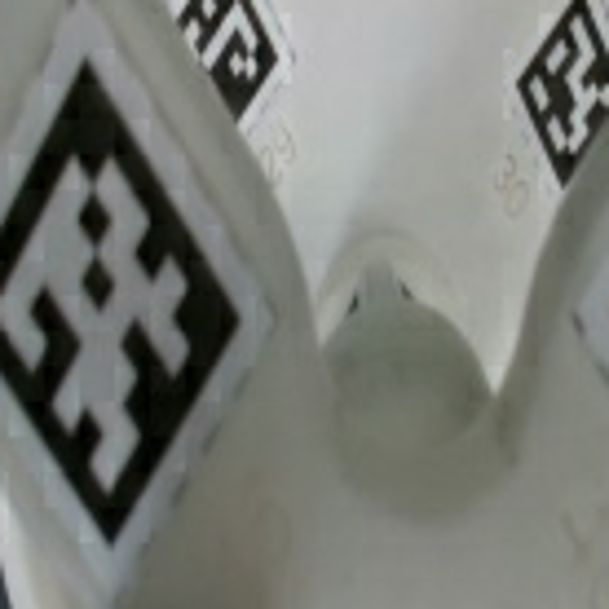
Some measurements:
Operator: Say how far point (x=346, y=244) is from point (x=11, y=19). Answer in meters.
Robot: 0.13
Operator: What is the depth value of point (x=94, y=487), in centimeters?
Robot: 7
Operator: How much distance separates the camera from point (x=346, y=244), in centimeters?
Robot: 18
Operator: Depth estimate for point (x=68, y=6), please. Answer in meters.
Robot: 0.06
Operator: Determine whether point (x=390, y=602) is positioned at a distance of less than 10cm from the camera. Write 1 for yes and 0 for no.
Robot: 1
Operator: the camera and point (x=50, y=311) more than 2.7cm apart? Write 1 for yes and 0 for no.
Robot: 1
